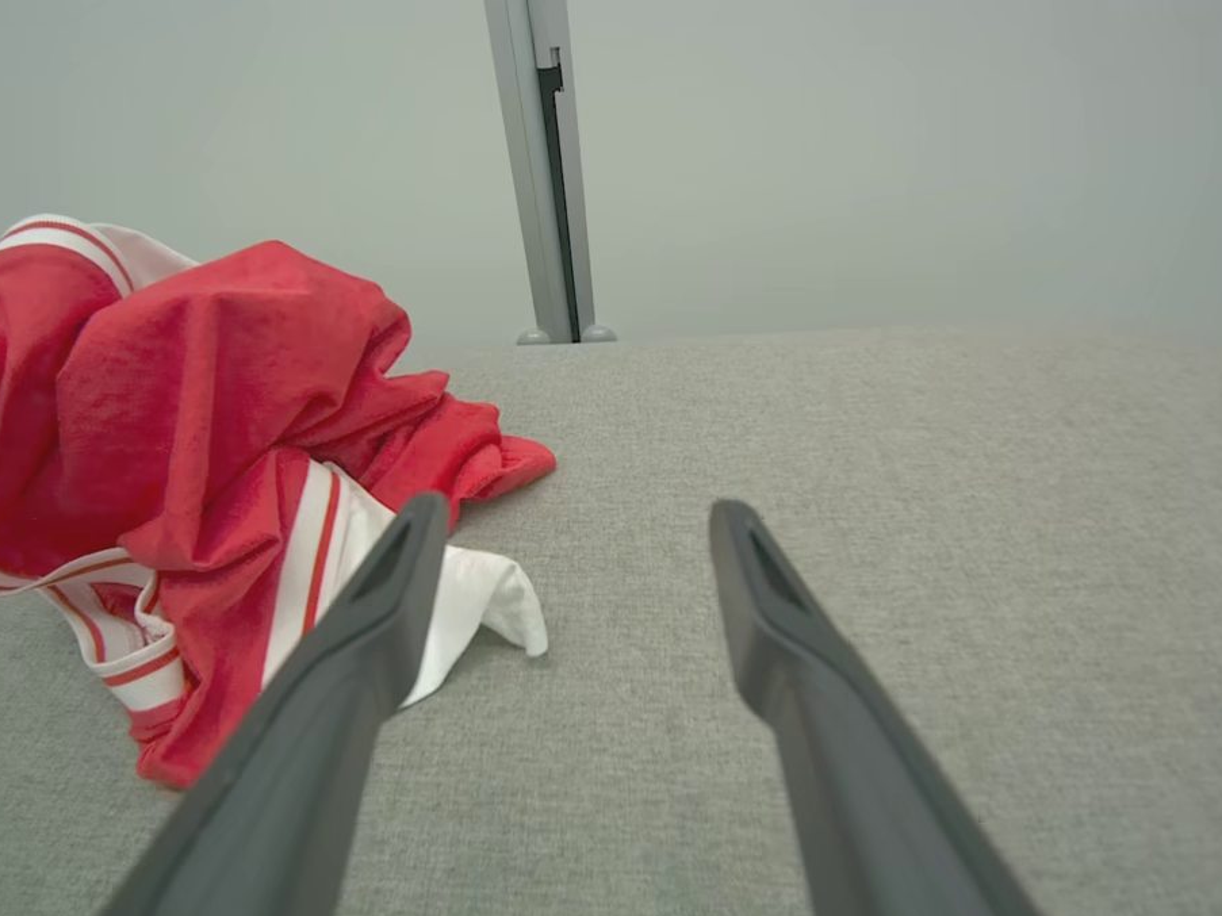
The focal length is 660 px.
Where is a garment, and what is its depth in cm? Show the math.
Pixel: (164, 464)
Endpoints: (32, 590), (354, 277)
Size in pixels = sqrt((354 - 32)^2 + (590 - 277)^2) = 449 px
True size ≈ 15.1 cm
Depth = focal length * true size / size in pixels = 660 * 15.1 / 449 = 22.2 cm
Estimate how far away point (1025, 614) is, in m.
0.21
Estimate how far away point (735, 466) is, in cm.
29.0
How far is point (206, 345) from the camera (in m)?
0.20
